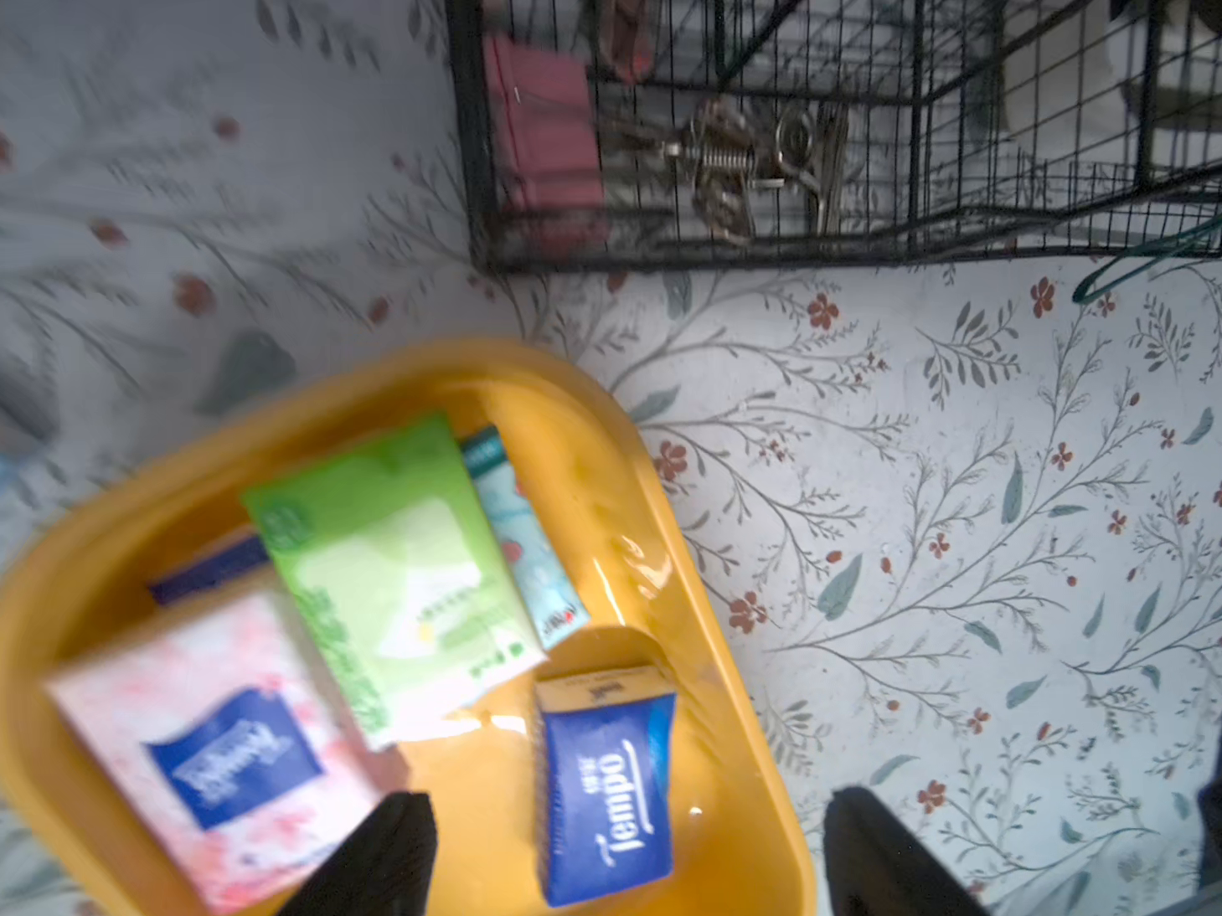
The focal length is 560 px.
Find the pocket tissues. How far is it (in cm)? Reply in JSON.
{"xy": [399, 573], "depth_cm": 14.2}
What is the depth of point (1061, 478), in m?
0.30
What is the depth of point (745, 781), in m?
0.20
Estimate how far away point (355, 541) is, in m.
0.14
